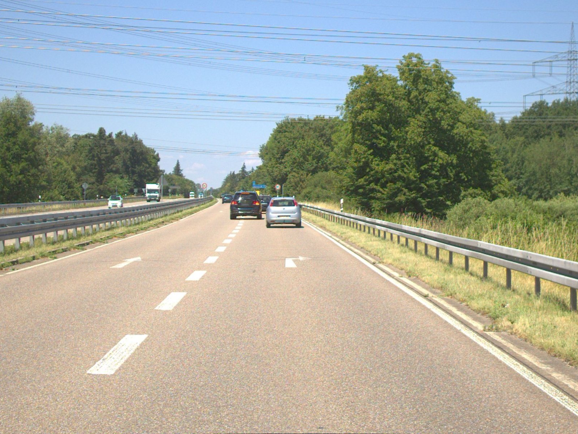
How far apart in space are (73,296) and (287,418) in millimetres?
10457

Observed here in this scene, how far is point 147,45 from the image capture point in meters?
62.6

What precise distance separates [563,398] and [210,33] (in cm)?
4878

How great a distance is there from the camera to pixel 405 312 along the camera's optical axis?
16.2 metres

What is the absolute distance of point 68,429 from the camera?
8119 mm

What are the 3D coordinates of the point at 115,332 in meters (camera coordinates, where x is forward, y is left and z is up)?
(13.84, 1.94, -1.28)

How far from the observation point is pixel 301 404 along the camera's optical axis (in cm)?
909

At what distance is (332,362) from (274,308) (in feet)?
17.9

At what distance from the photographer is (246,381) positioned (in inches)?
403

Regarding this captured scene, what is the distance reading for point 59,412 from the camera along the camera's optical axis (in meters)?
8.72

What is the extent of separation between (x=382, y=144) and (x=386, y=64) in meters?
5.12

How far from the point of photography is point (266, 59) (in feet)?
220

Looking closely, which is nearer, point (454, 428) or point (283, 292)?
point (454, 428)

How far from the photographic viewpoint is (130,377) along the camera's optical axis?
10424 millimetres

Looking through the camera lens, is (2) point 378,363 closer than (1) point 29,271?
Yes

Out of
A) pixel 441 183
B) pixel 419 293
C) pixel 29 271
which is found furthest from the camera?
pixel 441 183

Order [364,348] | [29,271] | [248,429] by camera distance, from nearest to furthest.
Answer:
[248,429]
[364,348]
[29,271]

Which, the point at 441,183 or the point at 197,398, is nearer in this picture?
the point at 197,398

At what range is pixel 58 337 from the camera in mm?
13348

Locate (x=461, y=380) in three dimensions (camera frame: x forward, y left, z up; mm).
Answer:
(10320, -1438, -1350)

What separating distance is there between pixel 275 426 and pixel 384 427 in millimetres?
749

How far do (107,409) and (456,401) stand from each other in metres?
2.60

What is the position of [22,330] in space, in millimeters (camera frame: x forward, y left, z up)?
(14007, 3010, -1273)
